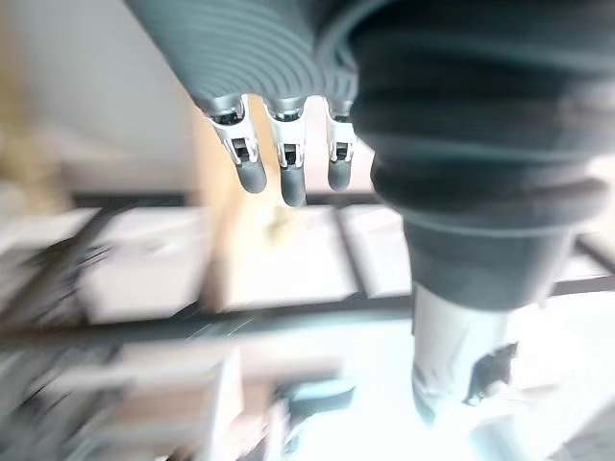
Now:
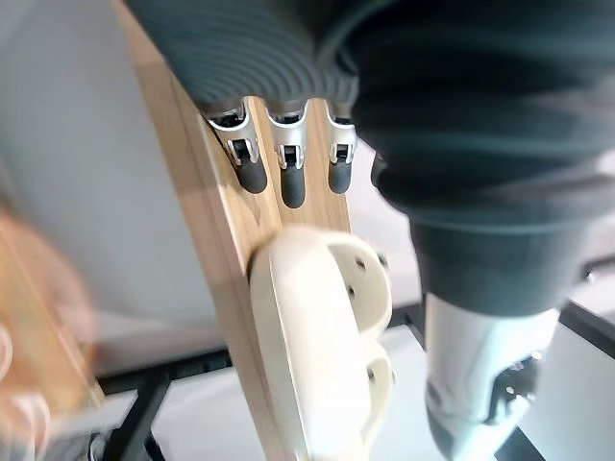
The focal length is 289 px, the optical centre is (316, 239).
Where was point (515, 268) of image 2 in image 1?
on the gripper
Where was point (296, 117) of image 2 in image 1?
on the gripper
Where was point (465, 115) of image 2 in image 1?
on the gripper
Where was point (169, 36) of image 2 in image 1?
on the gripper
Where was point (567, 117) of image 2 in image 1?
on the gripper
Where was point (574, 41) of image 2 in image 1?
on the gripper
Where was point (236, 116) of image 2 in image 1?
on the gripper
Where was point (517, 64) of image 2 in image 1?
on the gripper
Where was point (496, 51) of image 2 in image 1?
on the gripper
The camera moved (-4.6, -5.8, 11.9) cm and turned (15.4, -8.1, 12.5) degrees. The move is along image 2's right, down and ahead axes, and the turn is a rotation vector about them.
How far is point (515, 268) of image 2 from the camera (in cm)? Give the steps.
Same point in image 1: it moves with the camera, so can't triangulate
Depth by eye ≈ 5.7 cm
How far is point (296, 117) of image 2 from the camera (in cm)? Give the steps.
Same point in image 1: it moves with the camera, so can't triangulate
Depth by eye ≈ 9.9 cm
